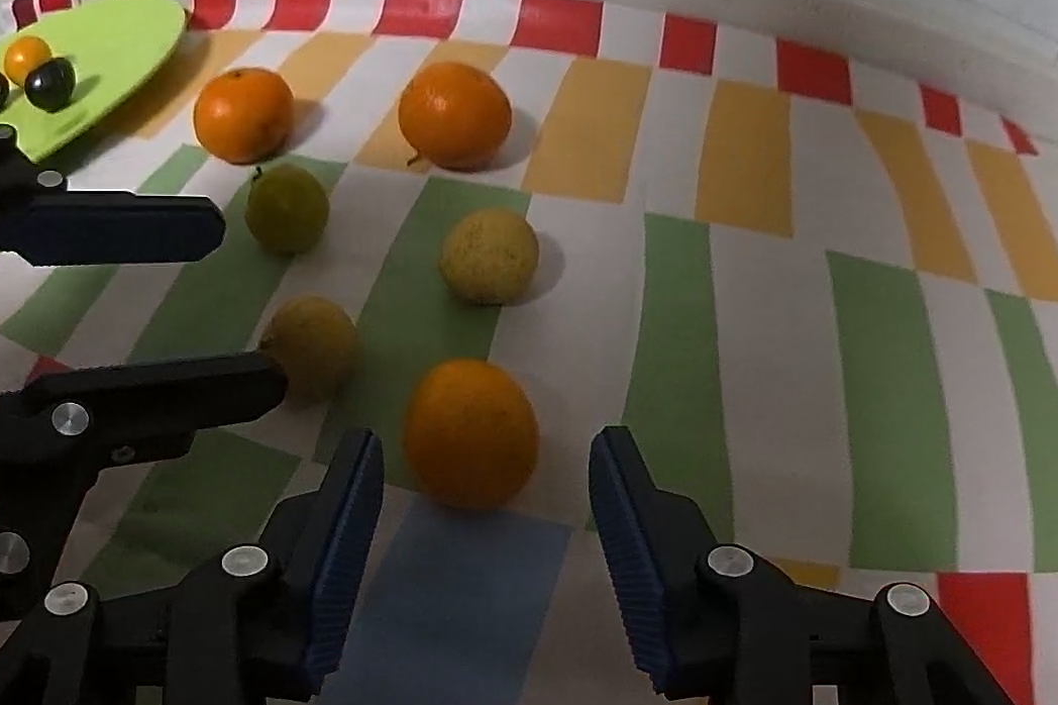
Query: Seen from the camera, which direction should I sweep my arm to get from the small yellow fruit seen at x=490, y=253 over to the green fruit seen at x=288, y=207: right or left?
Result: Left.
Query: Does a leftward nudge carry the green plate seen at x=114, y=38 away from the centre or toward the centre of the image?
Result: Away from the centre.
Query: If the green fruit seen at x=288, y=207 were pushed directly toward the centre of the photo, which way would it move in the image, right or left?
Result: Right.
